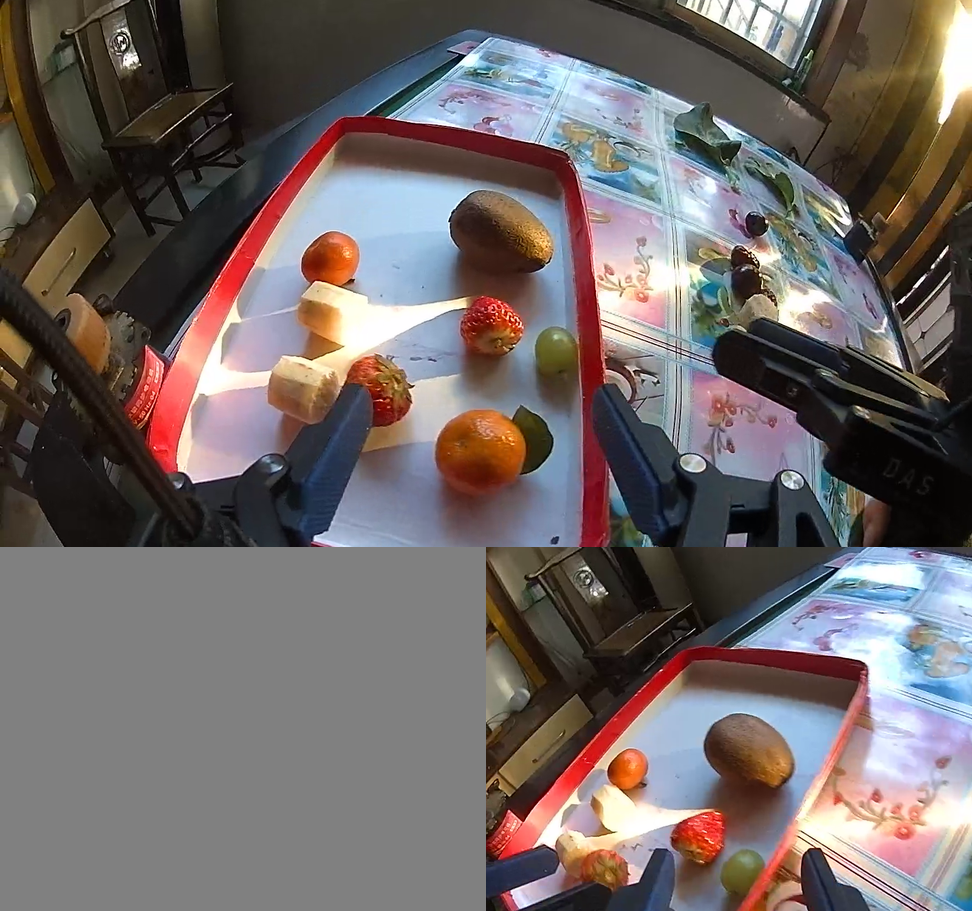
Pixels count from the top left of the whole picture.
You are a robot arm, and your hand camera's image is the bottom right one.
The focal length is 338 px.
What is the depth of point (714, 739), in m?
0.21
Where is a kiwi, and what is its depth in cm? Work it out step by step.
Pixel: (748, 751)
Endpoints: (710, 727), (788, 780)
Size in the image = sqrt((788 - 710)**2 + (780 - 727)**2) = 94 px
Real size ~ 5.9 cm
Depth = focal length * real size / size in the image = 338 * 5.9 / 94 = 21.2 cm
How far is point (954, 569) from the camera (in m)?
0.34
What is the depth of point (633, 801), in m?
0.25
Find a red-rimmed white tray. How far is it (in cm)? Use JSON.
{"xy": [826, 763], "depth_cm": 18.1}
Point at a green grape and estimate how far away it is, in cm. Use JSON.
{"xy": [742, 871], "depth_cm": 16.6}
